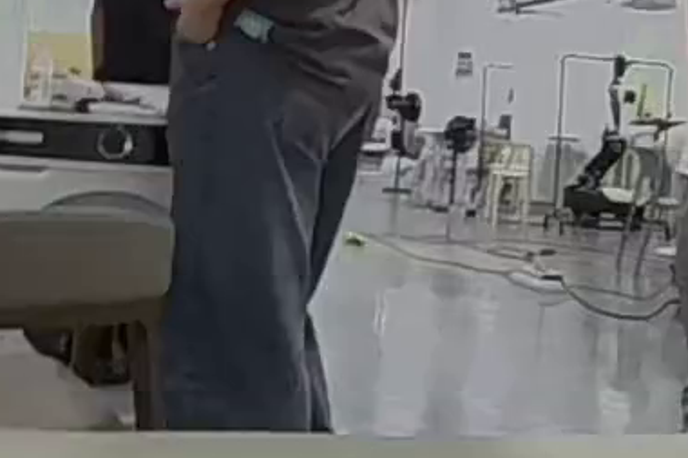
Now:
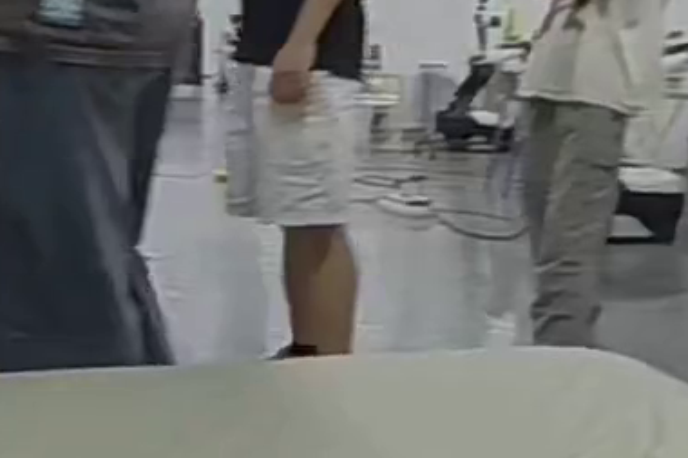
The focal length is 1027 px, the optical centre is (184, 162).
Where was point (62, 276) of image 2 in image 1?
[241, 333]
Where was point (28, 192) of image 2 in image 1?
[211, 244]
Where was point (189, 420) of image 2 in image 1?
out of view
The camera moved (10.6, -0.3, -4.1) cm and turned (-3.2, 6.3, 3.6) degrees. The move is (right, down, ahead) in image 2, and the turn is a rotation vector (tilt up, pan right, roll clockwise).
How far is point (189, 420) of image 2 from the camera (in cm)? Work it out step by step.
In image 1: out of view, so can't triangulate
Estimated depth ≈ 88.0 cm
